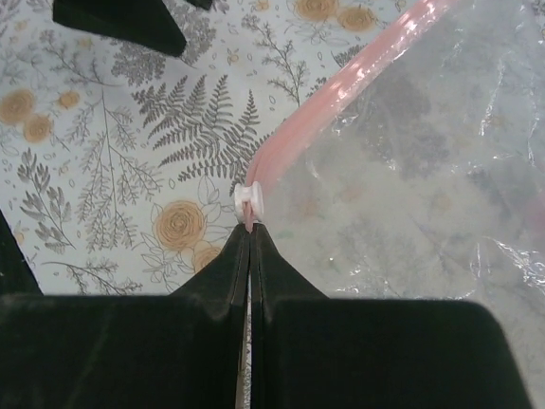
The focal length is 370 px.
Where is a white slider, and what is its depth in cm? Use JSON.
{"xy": [250, 195], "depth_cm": 14.1}
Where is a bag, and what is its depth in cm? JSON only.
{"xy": [408, 186], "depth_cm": 27.1}
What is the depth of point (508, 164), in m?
0.265
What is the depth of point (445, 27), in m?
0.308
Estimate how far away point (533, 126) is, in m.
0.272
